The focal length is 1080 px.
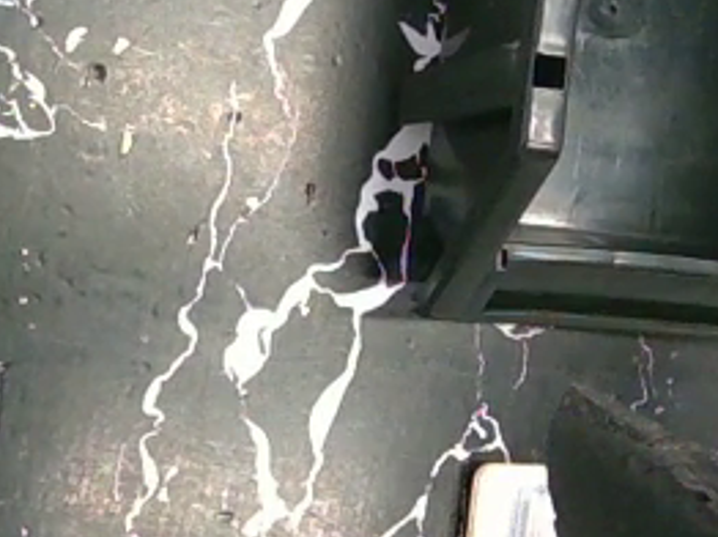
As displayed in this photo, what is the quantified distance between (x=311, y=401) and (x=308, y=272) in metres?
0.035

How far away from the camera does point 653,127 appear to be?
318mm

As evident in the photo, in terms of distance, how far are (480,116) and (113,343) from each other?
0.361ft

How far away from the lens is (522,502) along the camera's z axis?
1.015ft

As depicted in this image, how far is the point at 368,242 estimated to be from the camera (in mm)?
297

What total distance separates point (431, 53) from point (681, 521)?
209mm

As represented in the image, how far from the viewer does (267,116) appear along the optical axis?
286 mm

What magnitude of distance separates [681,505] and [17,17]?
0.702 feet

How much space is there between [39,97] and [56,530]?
0.113 metres

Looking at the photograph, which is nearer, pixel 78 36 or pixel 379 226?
pixel 78 36

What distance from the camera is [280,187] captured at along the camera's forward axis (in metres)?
0.288

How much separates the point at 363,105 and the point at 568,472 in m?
0.167

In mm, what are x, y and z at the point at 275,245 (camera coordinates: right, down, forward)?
(-23, -6, 289)

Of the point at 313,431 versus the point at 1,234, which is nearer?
the point at 1,234

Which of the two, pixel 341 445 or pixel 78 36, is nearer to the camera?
pixel 78 36

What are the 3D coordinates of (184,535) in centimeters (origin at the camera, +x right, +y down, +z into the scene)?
(-4.7, 7.2, 28.6)

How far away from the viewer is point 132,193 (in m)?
0.276

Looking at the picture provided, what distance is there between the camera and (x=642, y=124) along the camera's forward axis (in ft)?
1.040

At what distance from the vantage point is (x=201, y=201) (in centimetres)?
28.2

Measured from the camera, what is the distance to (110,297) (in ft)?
0.906

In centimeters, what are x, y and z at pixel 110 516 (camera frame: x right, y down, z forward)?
(-6.6, 6.6, 28.0)
